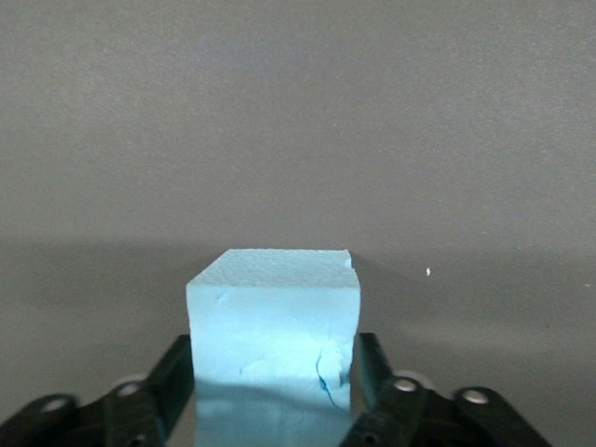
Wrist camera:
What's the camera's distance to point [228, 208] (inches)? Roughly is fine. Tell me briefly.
Point [228, 208] is at a depth of 7 inches.
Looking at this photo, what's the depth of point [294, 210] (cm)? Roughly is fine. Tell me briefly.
In this image, the depth of point [294, 210] is roughly 18 centimeters.
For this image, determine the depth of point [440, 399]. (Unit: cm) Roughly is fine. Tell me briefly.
In this image, the depth of point [440, 399] is roughly 11 centimeters.
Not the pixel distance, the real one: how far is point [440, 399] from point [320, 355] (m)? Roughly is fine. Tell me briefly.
A string stretched from point [440, 399] to point [320, 355] would measure 0.04 meters.
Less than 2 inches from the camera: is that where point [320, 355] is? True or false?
false
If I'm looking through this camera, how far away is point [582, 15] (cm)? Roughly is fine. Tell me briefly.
From the lens, point [582, 15] is about 16 centimeters away.
